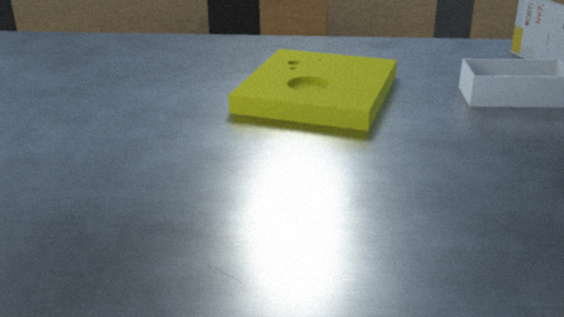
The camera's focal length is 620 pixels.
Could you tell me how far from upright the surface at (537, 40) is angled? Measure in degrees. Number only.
0
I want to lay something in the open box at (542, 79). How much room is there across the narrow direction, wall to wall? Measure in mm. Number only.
51
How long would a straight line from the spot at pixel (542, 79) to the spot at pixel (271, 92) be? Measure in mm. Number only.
270
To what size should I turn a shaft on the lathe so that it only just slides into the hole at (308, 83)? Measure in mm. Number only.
44
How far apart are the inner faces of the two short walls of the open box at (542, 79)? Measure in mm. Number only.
99
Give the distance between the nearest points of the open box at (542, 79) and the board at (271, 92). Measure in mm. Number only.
72
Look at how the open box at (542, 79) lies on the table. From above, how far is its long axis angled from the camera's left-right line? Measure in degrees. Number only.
3
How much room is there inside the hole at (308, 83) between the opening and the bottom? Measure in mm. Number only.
7
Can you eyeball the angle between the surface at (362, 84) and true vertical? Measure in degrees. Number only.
90
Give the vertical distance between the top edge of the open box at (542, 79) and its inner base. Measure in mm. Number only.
31
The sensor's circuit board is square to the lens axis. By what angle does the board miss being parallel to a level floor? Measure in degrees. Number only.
63
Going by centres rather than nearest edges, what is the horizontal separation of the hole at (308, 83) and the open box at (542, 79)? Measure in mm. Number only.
217
